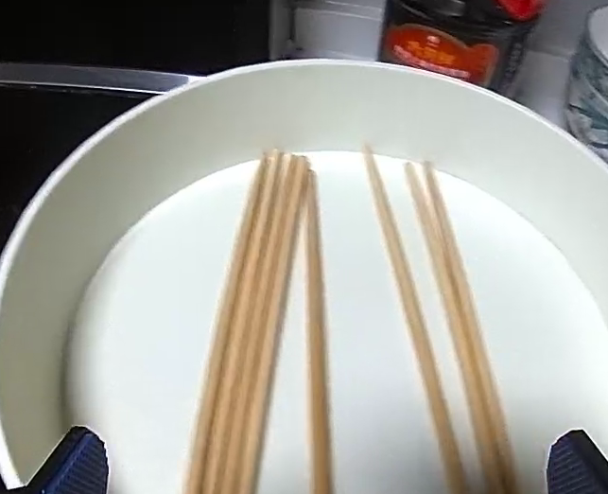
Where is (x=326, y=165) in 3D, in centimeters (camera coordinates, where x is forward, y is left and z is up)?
(33.0, -1.3, 4.7)

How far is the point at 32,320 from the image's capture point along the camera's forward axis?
0.735 feet

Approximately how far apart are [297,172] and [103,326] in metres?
0.133

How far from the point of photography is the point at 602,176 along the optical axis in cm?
26.3

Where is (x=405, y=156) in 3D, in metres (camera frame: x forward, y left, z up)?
(0.334, -0.059, 0.053)

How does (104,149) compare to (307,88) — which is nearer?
(104,149)

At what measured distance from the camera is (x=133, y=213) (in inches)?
11.53

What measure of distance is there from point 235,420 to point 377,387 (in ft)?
0.207

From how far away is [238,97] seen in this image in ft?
0.984

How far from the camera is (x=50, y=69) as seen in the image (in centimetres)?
42.5

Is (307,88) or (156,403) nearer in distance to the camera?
(156,403)

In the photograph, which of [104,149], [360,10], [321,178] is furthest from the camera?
[360,10]

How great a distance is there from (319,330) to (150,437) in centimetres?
8.9

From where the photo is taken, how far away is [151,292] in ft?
0.892

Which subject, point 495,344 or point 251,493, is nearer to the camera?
point 251,493

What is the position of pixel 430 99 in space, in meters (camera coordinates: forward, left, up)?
(0.308, -0.069, 0.081)

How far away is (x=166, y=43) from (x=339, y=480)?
0.319m

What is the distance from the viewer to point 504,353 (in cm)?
25.9

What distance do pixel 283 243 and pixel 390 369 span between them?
0.268ft

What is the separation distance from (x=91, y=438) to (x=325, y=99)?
0.810 feet

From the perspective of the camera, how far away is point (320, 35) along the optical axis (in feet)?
1.465

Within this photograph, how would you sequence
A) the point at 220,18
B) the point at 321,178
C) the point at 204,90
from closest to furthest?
the point at 204,90, the point at 321,178, the point at 220,18

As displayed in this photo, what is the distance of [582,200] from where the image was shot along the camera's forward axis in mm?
278
